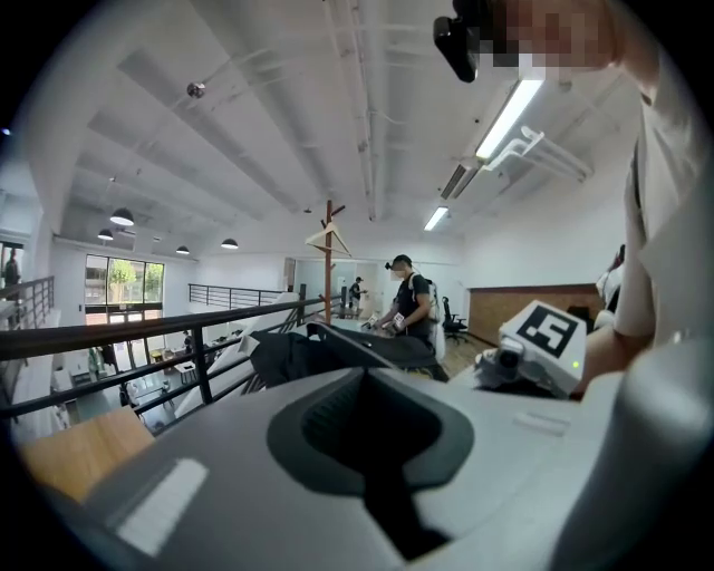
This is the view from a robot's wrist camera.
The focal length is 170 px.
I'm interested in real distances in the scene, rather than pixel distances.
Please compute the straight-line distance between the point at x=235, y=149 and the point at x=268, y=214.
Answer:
It's about 3.18 m.
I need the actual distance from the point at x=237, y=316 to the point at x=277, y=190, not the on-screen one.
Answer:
Best guess: 4.22 m.
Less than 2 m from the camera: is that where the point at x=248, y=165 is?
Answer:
nope
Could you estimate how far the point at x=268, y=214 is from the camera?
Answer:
The point at x=268, y=214 sits about 5.33 m away.
